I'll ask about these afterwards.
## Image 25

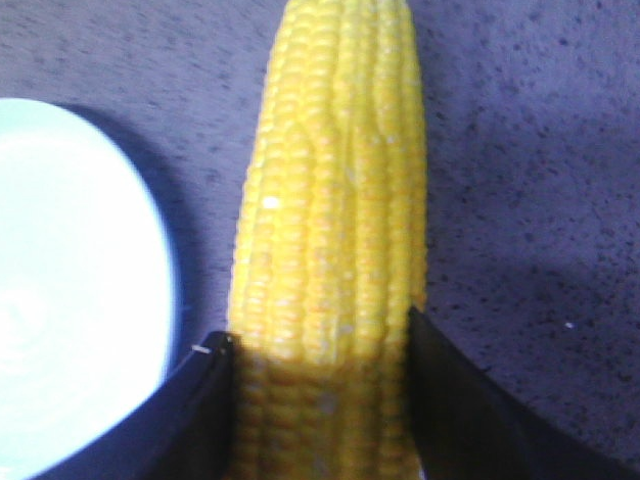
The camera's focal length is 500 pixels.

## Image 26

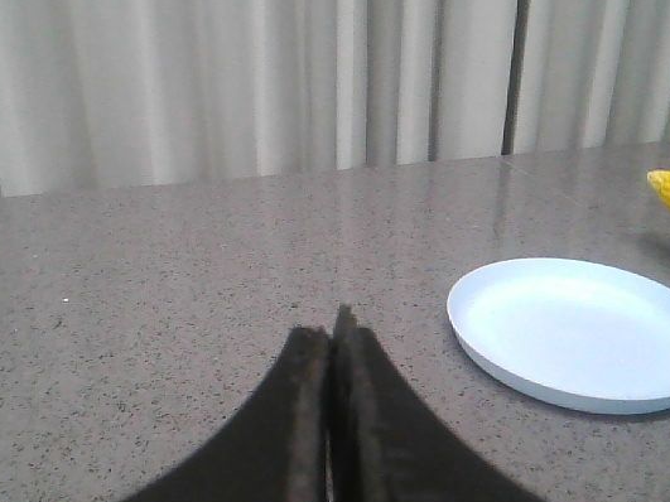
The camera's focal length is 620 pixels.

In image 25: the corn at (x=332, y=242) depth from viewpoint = 0.106 metres
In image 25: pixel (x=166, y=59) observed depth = 0.225 metres
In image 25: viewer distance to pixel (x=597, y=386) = 0.166 metres
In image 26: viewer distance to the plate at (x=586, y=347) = 0.443 metres
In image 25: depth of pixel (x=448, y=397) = 0.090 metres
